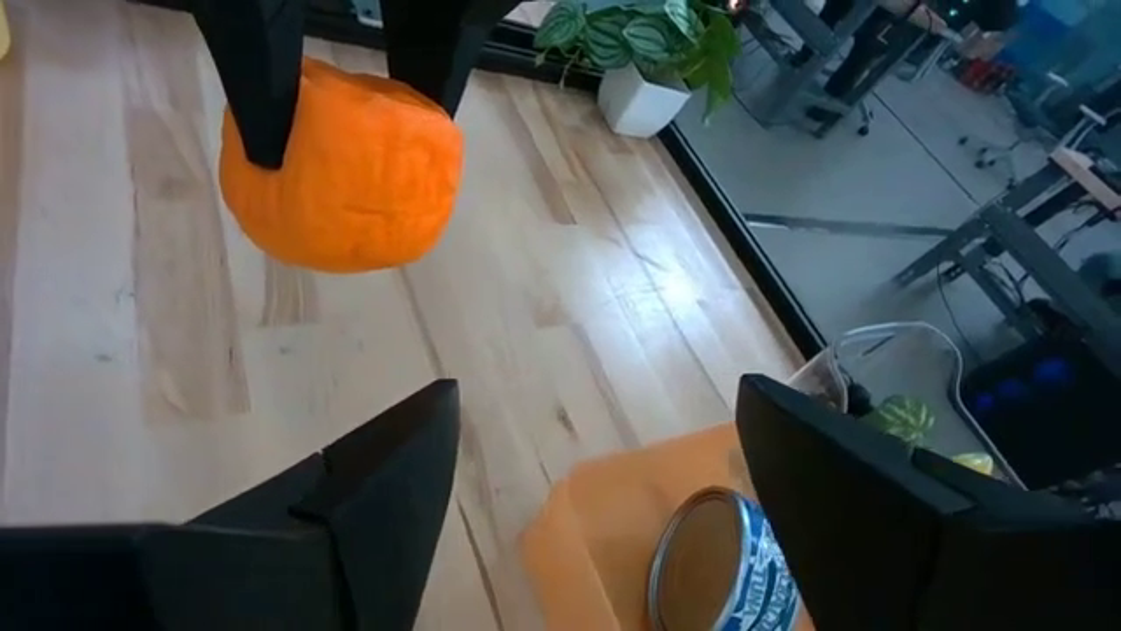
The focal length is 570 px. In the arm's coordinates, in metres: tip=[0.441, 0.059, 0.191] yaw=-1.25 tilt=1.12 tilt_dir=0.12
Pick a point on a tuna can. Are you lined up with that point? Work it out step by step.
Tuna can: pixel (722, 588)
Where the gripper would land if lowered straight down: (404, 629)
Offset right in the image ≈ 0.129 m
Offset up in the image ≈ 0.016 m
Image right, in the arm's axes = (cos(yaw), sin(yaw)) = (cos(-1.25), sin(-1.25)) = (0.315, -0.949)
Image up, in the arm's axes = (-sin(yaw), cos(yaw)) = (0.949, 0.315)
Move = offset right * image right + offset up * image up = 0.129 * (0.315, -0.949) + 0.016 * (0.949, 0.315) = (0.056, -0.117) m
Goal = tip + move = (0.441, 0.059) + (0.056, -0.117) = (0.497, -0.058) m
Distance to move = sqrt(0.056^2 + (-0.117)^2) = 0.130 m
Lined up (within 0.02 m)? 0.130 >= 0.02, so no
